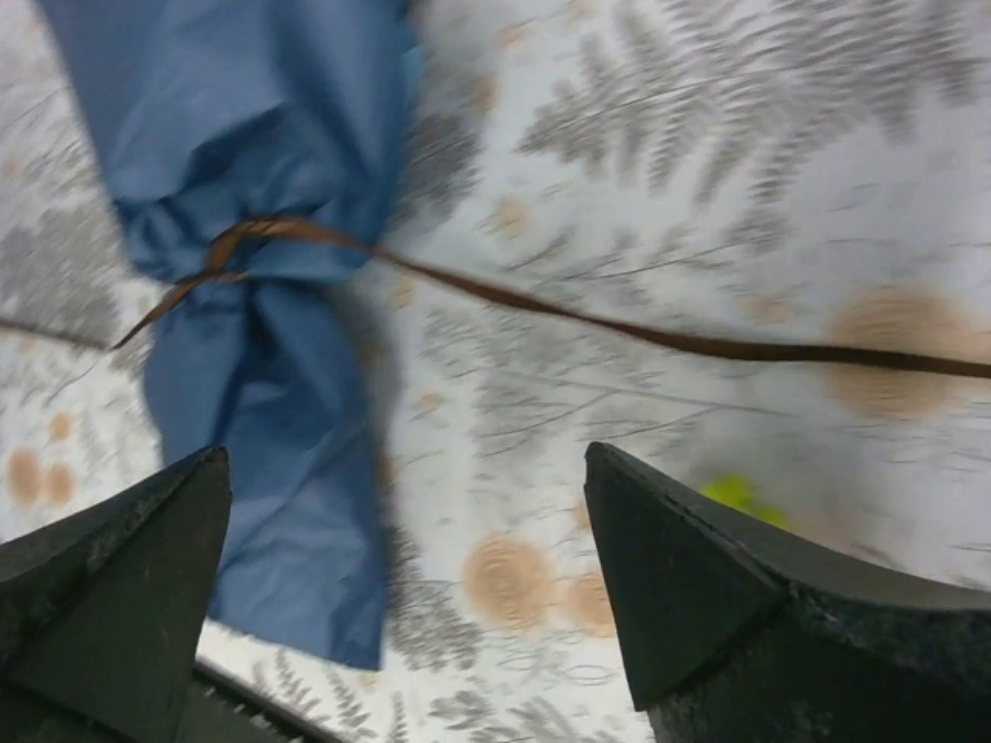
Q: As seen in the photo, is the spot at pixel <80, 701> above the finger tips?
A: no
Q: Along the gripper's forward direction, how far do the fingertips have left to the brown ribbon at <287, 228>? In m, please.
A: 0.151 meters
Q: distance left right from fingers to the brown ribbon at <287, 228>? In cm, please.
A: 5.2 centimeters left
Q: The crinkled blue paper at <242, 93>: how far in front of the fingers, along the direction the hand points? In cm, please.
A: 15.9 centimeters
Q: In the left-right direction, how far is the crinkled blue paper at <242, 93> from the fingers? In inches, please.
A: 2.4 inches left
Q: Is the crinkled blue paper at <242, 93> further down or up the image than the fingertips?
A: up
